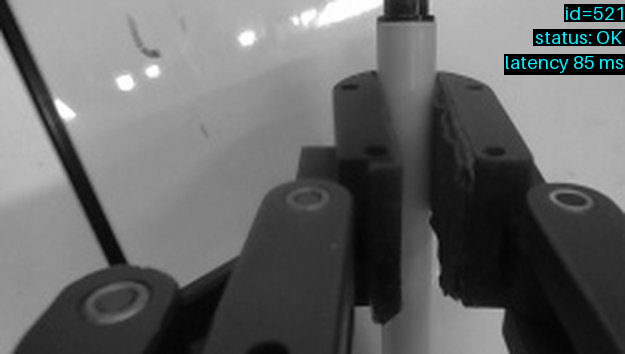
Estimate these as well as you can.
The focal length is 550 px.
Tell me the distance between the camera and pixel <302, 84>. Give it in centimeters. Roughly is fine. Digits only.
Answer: 12
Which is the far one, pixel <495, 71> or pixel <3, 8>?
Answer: pixel <495, 71>
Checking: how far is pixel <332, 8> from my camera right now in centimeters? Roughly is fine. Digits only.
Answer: 12
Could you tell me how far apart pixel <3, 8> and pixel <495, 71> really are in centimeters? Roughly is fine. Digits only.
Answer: 10
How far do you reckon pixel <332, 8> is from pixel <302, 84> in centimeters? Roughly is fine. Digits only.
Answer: 2
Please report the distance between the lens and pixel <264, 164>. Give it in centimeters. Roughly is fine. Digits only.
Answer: 11
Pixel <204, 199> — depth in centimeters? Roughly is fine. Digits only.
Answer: 11
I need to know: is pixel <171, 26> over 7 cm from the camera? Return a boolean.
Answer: True
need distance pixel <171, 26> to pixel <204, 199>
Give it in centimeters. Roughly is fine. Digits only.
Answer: 3
